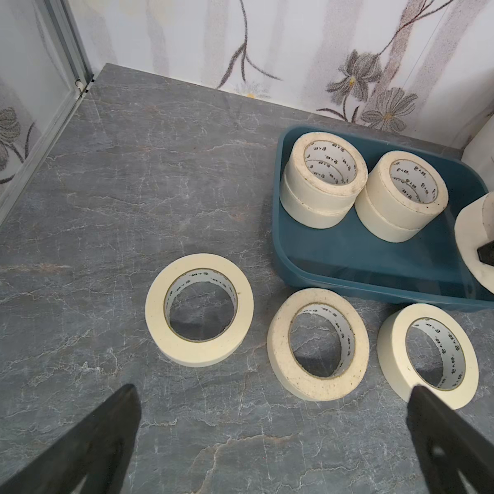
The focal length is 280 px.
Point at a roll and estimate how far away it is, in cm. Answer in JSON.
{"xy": [196, 268], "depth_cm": 32.3}
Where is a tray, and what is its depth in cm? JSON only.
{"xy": [339, 259], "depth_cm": 40.9}
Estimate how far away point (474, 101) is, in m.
0.550
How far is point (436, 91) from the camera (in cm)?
53.7
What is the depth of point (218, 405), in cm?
29.5
